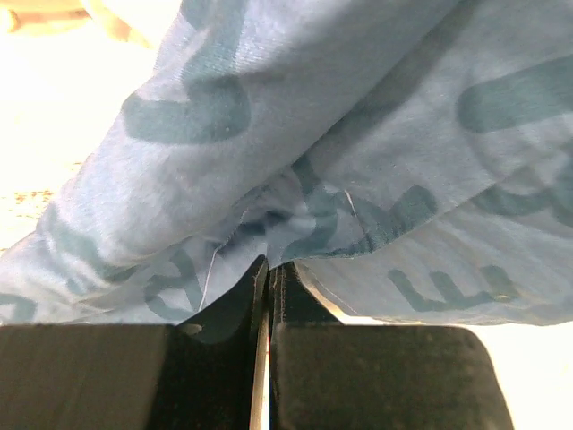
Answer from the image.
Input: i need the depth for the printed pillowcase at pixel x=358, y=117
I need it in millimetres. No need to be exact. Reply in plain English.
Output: Approximately 124 mm.
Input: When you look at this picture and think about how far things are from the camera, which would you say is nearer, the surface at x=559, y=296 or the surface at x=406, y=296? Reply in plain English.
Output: That's the surface at x=559, y=296.
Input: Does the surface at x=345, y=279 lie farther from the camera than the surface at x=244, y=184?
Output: yes
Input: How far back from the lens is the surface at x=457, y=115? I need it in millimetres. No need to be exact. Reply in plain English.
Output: It's roughly 114 mm from the lens.
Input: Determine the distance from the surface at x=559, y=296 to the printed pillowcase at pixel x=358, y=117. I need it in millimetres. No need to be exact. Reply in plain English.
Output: 126 mm
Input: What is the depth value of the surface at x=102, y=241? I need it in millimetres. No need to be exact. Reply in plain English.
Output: Depth: 127 mm.
